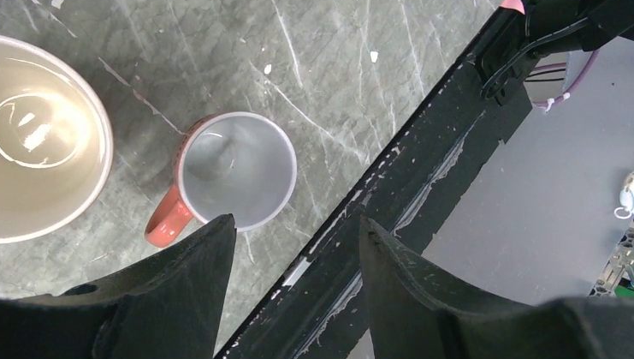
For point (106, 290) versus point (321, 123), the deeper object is point (321, 123).
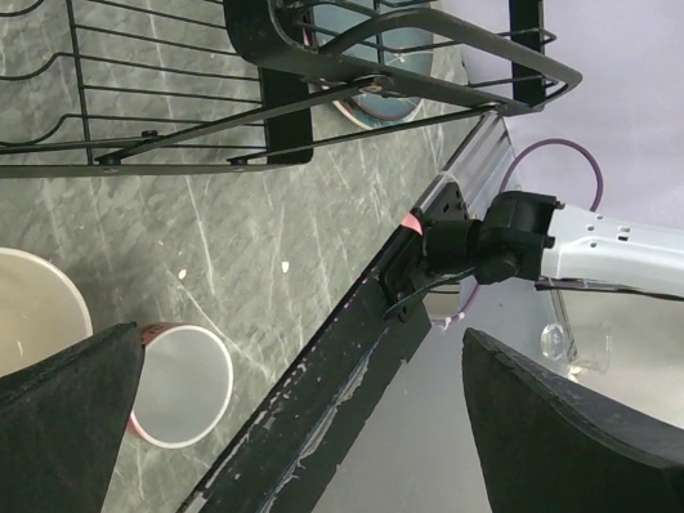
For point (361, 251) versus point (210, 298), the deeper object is point (361, 251).
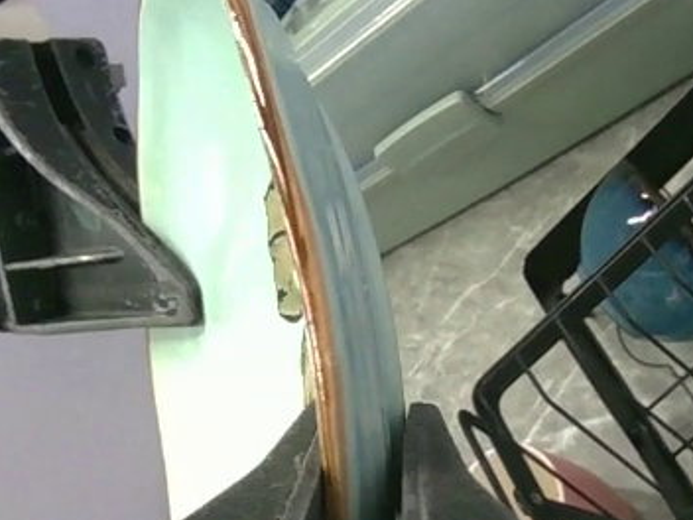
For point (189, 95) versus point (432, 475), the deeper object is point (189, 95).
